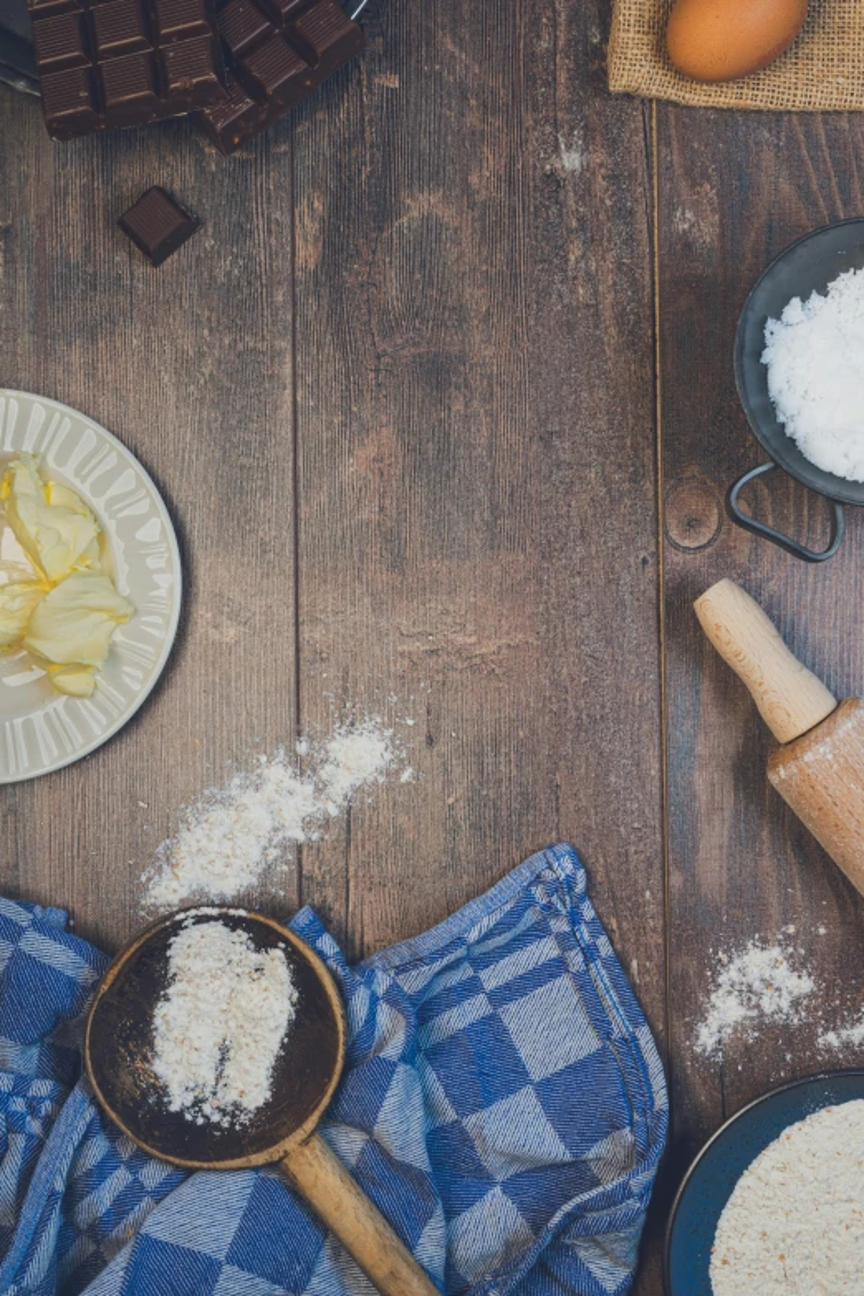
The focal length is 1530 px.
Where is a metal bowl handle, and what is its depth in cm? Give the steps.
Position in the image: (778, 535)
Opposite edges: (729, 492), (838, 548)
Span in pixels = √((838 − 729)² + (548 − 492)²) = 123 px
Physical span ≈ 4.1 cm
Depth = focal length × physical span / span in pixels = 1530 × 4.1 / 123 = 51.0 cm
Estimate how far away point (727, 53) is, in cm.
51.4
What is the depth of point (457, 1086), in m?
0.541
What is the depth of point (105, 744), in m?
0.558
